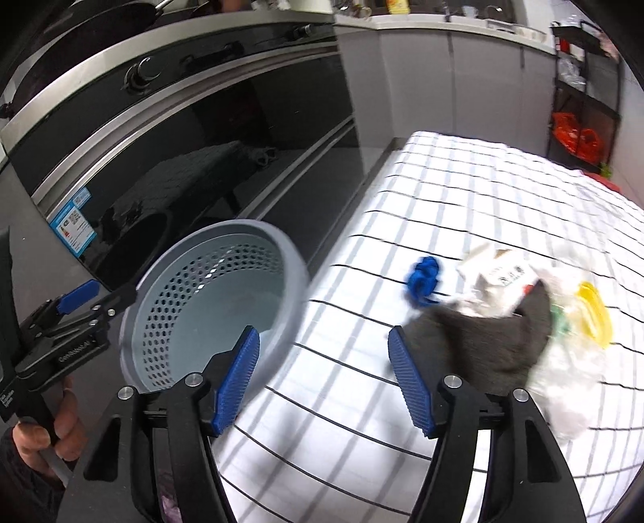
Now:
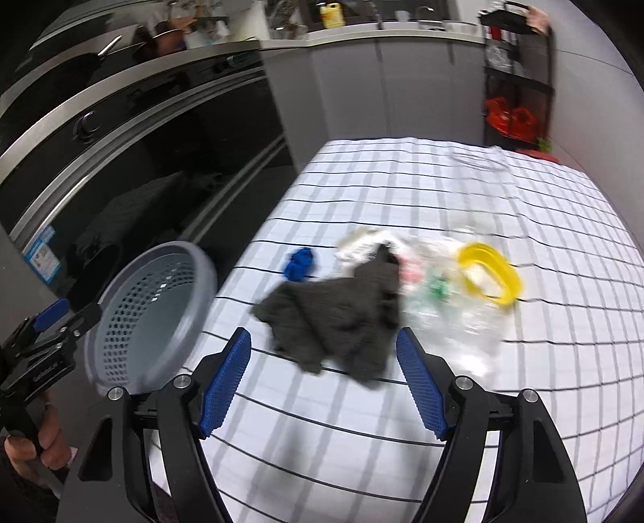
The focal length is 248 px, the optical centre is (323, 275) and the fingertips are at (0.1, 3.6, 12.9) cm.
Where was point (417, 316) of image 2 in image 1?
[548, 355]
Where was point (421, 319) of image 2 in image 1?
[550, 359]
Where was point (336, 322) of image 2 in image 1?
[499, 364]
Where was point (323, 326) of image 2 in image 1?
[481, 365]
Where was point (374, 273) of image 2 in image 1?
[544, 316]
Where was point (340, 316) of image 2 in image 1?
[506, 358]
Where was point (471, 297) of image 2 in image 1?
[587, 339]
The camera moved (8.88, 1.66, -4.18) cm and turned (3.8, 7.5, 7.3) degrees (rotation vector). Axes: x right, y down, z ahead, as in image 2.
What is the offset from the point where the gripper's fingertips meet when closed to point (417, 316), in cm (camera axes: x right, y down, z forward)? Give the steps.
Match in image 1: (548, 355)
Lens distortion: too large to triangulate
Depth by eye ≈ 18.3 cm
Right of the camera ≈ 7.4 cm
Down from the camera ≈ 3.2 cm
From the fingertips = (right, down, depth) - fingertips = (7.4, 3.2, 18.3) - (0.1, 3.6, 12.9) = (7.3, -0.4, 5.4) cm
Is that point where the fingertips would close? no
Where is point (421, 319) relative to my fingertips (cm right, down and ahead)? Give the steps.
Match in image 1: (550, 359)
Lens distortion: too large to triangulate
Depth by eye ≈ 18.0 cm
Right of the camera ≈ 7.6 cm
Down from the camera ≈ 3.5 cm
From the fingertips = (right, down, depth) - fingertips = (7.6, 3.5, 18.0) - (0.1, 3.6, 12.9) = (7.5, -0.1, 5.1) cm
Is that point where the fingertips would close? no
